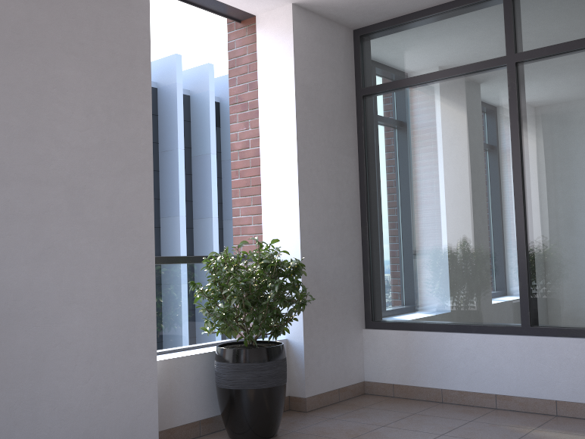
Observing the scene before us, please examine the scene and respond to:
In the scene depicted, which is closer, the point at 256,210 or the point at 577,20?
the point at 577,20

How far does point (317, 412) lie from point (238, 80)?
99.3 inches

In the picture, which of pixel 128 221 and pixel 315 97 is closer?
pixel 128 221

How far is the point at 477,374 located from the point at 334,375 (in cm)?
101

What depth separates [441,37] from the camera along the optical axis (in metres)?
4.97

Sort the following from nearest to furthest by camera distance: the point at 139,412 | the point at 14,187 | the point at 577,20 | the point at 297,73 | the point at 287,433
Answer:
the point at 14,187
the point at 139,412
the point at 287,433
the point at 577,20
the point at 297,73

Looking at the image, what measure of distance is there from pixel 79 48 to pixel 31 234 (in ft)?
3.25

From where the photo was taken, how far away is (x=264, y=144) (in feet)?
16.3

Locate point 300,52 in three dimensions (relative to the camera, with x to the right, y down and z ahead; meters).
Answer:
(0.06, -1.21, 4.87)

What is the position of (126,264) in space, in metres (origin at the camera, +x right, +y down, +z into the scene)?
(-0.88, 0.24, 3.55)

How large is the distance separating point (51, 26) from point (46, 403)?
5.97 ft

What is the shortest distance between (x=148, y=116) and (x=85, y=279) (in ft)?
3.22

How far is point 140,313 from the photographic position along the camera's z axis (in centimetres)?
360

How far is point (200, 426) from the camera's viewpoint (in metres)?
4.08

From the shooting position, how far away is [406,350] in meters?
5.01

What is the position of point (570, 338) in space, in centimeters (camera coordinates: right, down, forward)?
(176, 76, 428)

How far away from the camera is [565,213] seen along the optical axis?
438cm

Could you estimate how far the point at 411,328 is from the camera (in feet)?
16.5

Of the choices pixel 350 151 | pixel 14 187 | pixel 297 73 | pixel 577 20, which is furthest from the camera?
pixel 350 151

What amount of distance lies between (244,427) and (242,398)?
0.58 ft

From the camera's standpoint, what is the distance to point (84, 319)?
10.9ft

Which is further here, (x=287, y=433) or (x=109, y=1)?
(x=287, y=433)

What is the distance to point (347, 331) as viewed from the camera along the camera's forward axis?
5.10 metres
